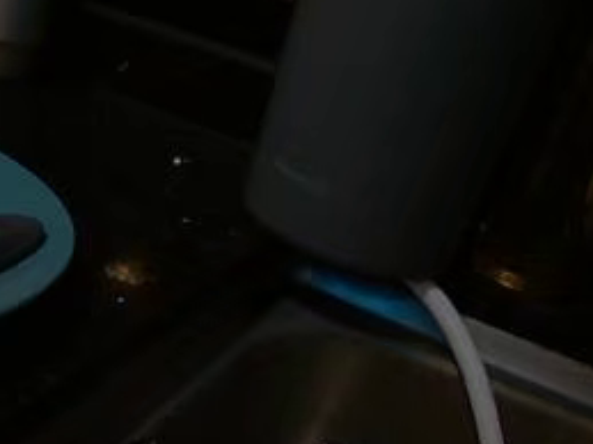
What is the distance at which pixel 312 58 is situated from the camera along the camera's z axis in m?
0.428

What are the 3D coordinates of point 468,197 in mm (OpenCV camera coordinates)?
(77, -10, 440)

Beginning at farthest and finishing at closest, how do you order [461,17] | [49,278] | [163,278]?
[461,17]
[163,278]
[49,278]

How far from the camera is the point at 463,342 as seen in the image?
1.416 ft

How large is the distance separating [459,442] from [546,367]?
5.5cm

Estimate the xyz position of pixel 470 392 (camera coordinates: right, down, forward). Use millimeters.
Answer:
(78, 78, 426)

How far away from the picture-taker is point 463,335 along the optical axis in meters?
0.433

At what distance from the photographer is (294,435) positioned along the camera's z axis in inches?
16.57

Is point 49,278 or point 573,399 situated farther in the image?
point 573,399

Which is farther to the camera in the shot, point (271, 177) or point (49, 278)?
point (271, 177)

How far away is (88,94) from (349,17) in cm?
22.4

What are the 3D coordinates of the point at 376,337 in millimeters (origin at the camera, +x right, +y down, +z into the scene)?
(37, 55, 438)

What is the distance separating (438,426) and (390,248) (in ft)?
0.284

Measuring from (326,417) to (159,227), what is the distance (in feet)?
0.387

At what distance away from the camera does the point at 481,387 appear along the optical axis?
0.424 meters

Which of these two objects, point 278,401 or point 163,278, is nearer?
point 163,278

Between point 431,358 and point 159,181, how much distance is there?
15.8cm

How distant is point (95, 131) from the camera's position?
510 millimetres

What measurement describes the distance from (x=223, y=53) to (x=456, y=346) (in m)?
0.243

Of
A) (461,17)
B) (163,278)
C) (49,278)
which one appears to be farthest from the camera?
(461,17)

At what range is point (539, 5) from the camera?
0.422 meters

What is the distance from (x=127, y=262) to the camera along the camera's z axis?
0.359 meters

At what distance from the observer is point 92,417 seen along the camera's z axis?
27.7 cm
